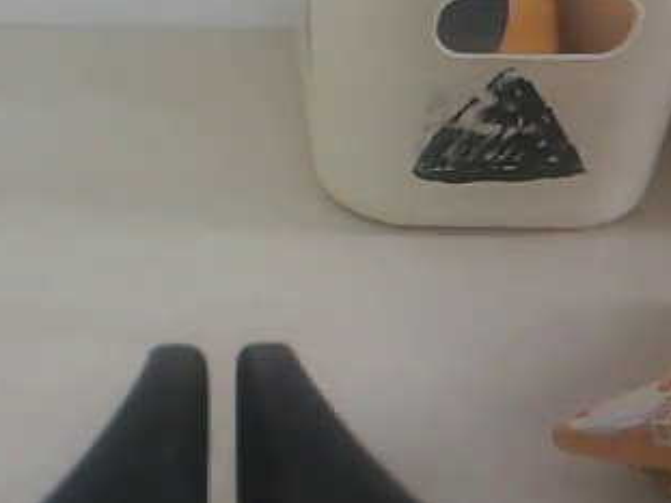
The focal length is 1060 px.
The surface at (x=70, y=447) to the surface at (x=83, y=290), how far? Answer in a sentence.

The vector from the surface at (x=70, y=447) to the surface at (x=83, y=290) has a length of 9.1 cm.

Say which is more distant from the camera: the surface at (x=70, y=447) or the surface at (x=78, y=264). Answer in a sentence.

Ranking the surface at (x=70, y=447) and the surface at (x=78, y=264) by depth, the farther comes out as the surface at (x=78, y=264).

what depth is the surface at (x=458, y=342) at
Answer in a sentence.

Seen from the camera, the surface at (x=458, y=342) lies at a depth of 43.5 cm.

